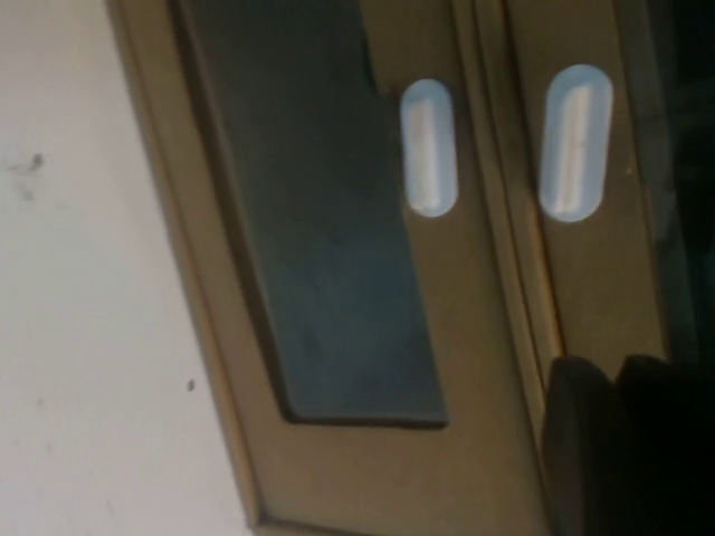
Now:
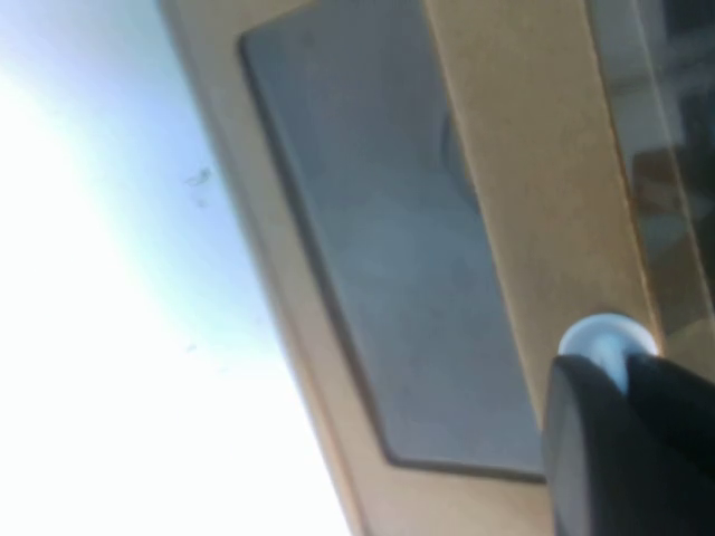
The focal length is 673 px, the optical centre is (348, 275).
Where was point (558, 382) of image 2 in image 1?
on the gripper
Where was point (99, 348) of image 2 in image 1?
out of view
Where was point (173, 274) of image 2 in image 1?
out of view
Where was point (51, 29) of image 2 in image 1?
out of view
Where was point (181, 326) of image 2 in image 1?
out of view
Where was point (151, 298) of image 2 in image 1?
out of view
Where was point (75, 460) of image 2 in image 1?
out of view
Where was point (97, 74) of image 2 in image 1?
out of view
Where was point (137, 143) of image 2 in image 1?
out of view
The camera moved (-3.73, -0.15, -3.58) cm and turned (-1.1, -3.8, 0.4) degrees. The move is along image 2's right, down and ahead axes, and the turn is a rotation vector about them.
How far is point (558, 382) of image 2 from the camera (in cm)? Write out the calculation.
Same point in image 1: it moves with the camera, so can't triangulate
Depth by eye: about 10.9 cm
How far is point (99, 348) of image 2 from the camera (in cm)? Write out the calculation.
Same point in image 1: out of view, so can't triangulate
Depth by eye: about 23.5 cm
